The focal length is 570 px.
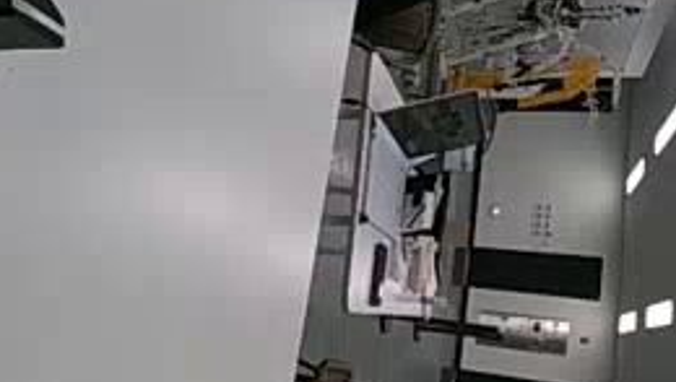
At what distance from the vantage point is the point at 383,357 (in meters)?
5.06

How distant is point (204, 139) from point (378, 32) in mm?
1307

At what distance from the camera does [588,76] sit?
6153 millimetres

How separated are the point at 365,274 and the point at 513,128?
7.51 metres

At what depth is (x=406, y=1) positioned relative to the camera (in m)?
1.50

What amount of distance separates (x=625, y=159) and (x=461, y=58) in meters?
3.63

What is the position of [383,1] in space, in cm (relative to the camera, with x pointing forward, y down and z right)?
(151.2, -49.3, 11.8)

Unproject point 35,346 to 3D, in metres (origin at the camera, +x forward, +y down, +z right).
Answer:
(0.299, 0.085, -0.165)

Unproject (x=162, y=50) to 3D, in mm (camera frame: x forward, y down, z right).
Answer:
(401, -98, -123)

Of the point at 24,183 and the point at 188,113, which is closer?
the point at 24,183

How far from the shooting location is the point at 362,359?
171.89 inches

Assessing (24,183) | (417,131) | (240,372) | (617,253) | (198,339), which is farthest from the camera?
(617,253)

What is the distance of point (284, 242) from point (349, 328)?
3525 mm

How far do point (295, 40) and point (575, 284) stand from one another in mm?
8121

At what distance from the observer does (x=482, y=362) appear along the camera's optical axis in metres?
8.20

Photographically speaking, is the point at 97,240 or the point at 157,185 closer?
the point at 97,240

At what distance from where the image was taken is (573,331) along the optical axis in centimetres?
778.8

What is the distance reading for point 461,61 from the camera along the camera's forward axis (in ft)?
18.53

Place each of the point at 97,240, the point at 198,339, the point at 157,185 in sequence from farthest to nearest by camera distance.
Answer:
the point at 198,339 > the point at 157,185 > the point at 97,240

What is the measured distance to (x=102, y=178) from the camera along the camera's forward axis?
0.35m

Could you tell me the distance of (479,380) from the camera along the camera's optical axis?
817.7cm

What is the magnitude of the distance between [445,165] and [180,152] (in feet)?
4.22

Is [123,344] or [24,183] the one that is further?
[123,344]
